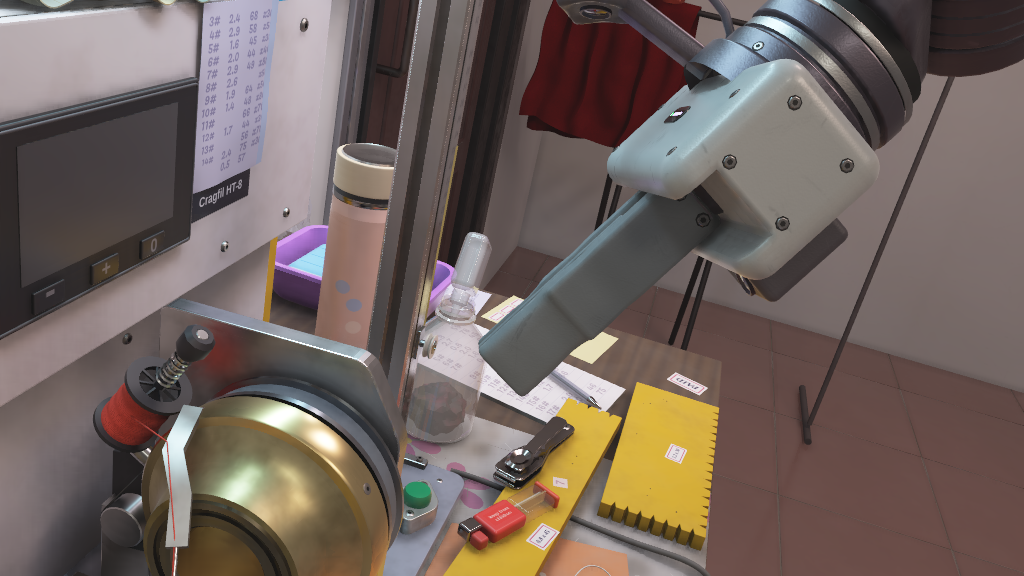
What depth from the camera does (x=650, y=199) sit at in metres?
0.292

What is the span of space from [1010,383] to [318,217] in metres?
2.548

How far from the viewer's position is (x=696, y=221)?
0.964 feet

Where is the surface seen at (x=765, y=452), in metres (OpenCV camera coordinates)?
(0.647, 0.420, 2.231)

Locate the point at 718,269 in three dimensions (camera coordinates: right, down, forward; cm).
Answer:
(71.2, -6.4, 301.4)

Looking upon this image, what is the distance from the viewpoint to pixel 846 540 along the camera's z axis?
1.961 meters

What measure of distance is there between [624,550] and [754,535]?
1410 millimetres

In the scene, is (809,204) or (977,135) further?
(977,135)

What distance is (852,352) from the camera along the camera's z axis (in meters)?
2.919

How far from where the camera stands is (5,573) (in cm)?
43.8

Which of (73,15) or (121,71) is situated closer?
(73,15)

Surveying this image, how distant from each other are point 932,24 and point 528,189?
2.779 m

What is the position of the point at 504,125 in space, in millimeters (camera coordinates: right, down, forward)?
(-19, -421, 2262)

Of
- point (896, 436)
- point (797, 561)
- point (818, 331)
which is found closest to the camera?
point (797, 561)

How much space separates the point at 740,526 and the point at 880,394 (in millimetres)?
991

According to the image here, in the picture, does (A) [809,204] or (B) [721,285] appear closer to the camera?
(A) [809,204]

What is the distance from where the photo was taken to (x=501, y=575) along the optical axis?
1.806ft

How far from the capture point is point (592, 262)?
295 millimetres

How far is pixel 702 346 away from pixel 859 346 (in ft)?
2.108

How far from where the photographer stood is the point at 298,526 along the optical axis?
355 mm

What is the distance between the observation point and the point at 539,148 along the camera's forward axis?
9.908 feet

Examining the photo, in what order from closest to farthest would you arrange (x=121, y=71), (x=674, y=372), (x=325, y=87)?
(x=121, y=71), (x=674, y=372), (x=325, y=87)

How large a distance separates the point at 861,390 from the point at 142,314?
257.0 cm
